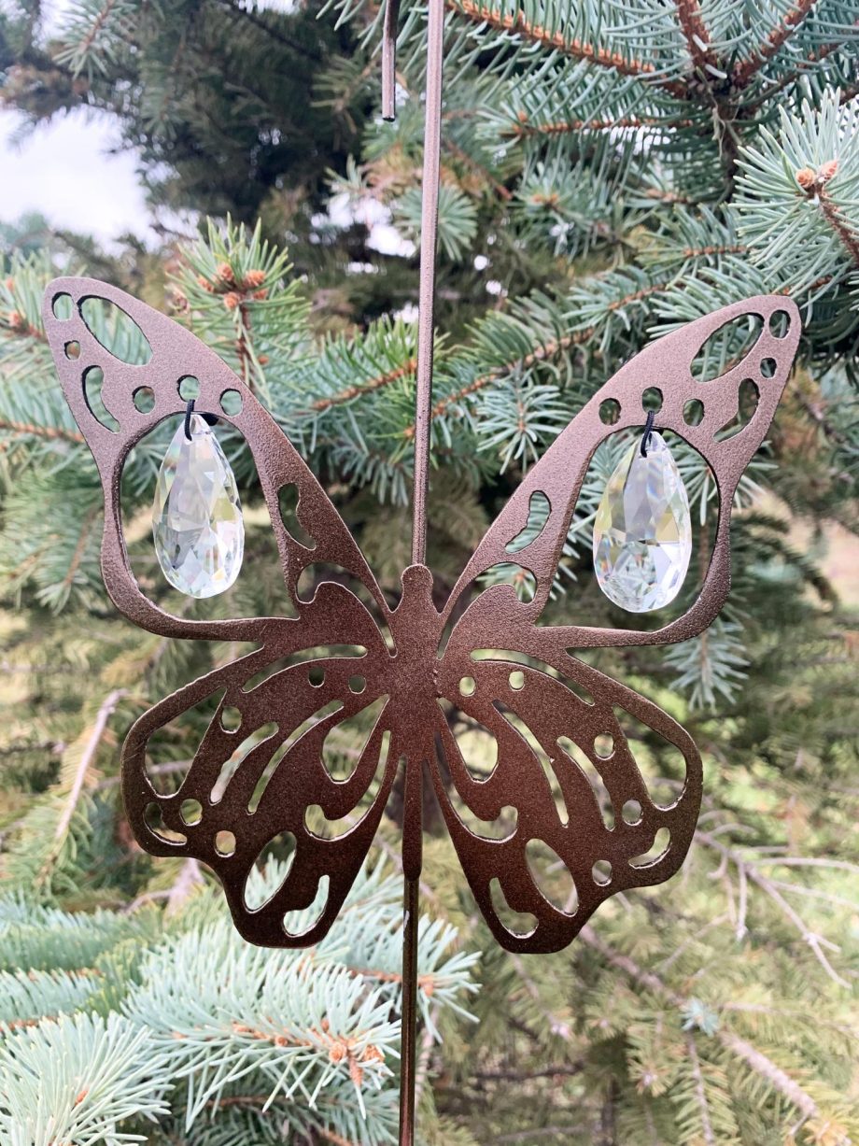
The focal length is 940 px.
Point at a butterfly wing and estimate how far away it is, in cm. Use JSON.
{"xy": [277, 641], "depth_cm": 19.6}
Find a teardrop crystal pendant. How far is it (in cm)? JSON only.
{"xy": [198, 515], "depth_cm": 19.6}
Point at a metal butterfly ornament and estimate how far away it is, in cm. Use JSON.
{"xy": [417, 651], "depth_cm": 20.0}
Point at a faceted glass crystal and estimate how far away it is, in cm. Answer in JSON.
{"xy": [644, 530], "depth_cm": 19.6}
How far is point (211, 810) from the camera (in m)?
0.198
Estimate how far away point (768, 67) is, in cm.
23.2
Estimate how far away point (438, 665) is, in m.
0.200
